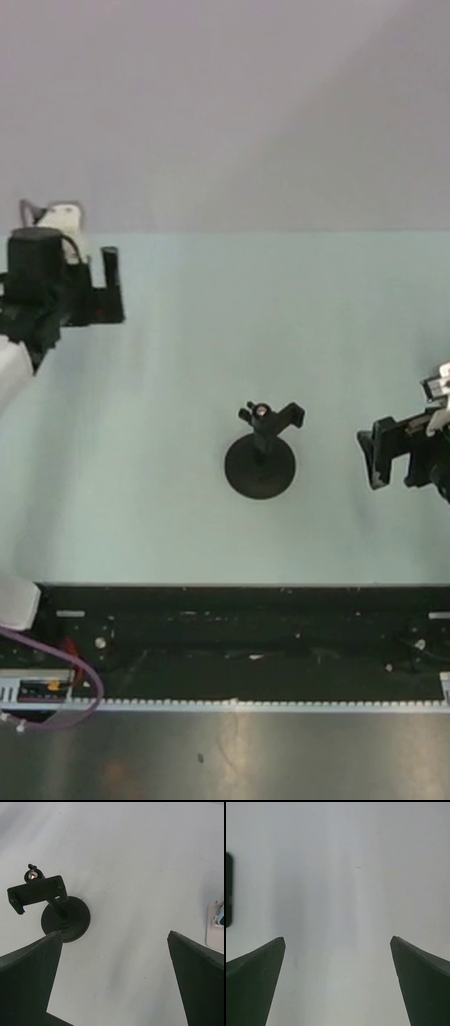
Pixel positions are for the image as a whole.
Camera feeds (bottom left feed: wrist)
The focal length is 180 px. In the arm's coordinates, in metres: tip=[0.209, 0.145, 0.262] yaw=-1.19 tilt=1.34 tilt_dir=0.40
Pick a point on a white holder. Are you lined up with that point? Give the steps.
White holder: at (222, 937)
Spot straight below the gripper: (123, 975)
Offset right in the image ≈ 0.215 m
Offset up in the image ≈ 0.076 m
Image right, in the arm's axes = (cos(yaw), sin(yaw)) = (cos(-1.19), sin(-1.19)) = (0.372, -0.928)
Image up, in the arm's axes = (-sin(yaw), cos(yaw)) = (0.928, 0.372)
Move = offset right × image right + offset up × image up = 0.215 × (0.372, -0.928) + 0.076 × (0.928, 0.372) = (0.151, -0.171) m
Target = tip + move = (0.209, 0.145) + (0.151, -0.171) = (0.360, -0.026) m
Length of the move = √(0.151² + (-0.171)²) = 0.228 m
Lined up (within 0.02 m)? 0.228 ≥ 0.02, so no
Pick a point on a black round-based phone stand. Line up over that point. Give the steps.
Black round-based phone stand: at (59, 916)
Spot straight below the gripper: (123, 975)
Offset right in the image ≈ -0.132 m
Offset up in the image ≈ 0.119 m
Image right, in the arm's axes = (cos(yaw), sin(yaw)) = (cos(-1.19), sin(-1.19)) = (0.372, -0.928)
Image up, in the arm's axes = (-sin(yaw), cos(yaw)) = (0.928, 0.372)
Move = offset right × image right + offset up × image up = -0.132 × (0.372, -0.928) + 0.119 × (0.928, 0.372) = (0.061, 0.167) m
Target = tip + move = (0.209, 0.145) + (0.061, 0.167) = (0.270, 0.312) m
Length of the move = √(0.061² + 0.167²) = 0.178 m
Already lined up (within 0.02 m)? 0.178 ≥ 0.02, so no
